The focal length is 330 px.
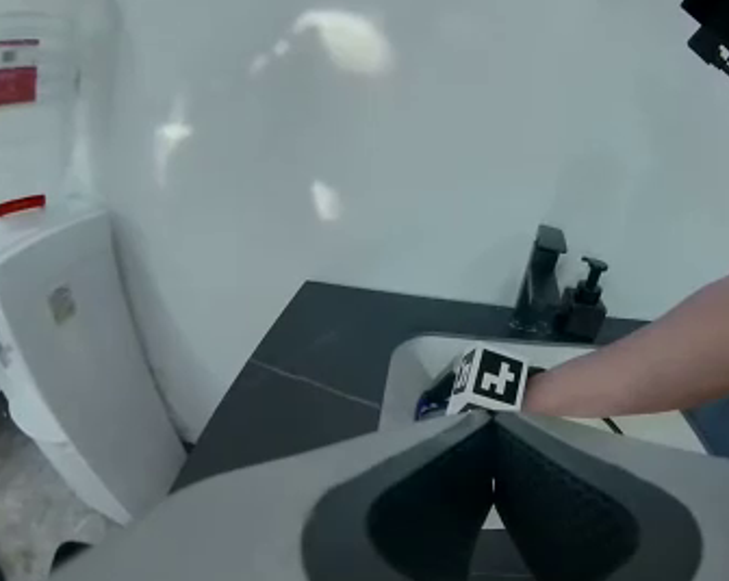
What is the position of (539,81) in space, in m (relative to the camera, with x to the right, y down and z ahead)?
(0.240, -0.320, 0.382)

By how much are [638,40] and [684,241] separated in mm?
404

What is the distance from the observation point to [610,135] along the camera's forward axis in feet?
1.264

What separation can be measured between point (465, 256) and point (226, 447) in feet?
1.443

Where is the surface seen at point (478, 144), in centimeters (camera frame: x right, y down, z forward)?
(16.5, -22.9, 45.5)

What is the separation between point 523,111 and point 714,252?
527 millimetres

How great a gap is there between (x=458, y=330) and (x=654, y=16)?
62.7cm

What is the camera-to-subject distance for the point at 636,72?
323 mm

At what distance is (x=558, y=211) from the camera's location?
1.545ft

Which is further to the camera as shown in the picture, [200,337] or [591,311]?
[200,337]

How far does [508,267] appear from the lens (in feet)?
1.777

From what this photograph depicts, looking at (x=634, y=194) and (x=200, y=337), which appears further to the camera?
(x=200, y=337)

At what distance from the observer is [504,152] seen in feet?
1.475

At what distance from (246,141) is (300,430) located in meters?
0.449

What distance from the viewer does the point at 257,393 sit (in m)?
0.404

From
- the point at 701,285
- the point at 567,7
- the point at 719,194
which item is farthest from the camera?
the point at 701,285

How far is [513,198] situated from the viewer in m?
0.481

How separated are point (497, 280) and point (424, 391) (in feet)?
0.777

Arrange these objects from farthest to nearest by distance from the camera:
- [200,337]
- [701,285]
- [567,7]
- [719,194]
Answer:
[200,337]
[701,285]
[719,194]
[567,7]

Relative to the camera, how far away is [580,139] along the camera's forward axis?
40.5 cm

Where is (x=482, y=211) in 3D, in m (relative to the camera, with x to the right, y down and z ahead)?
(0.189, -0.131, 0.504)

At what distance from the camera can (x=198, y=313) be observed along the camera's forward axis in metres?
0.750

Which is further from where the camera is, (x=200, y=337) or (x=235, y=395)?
(x=200, y=337)
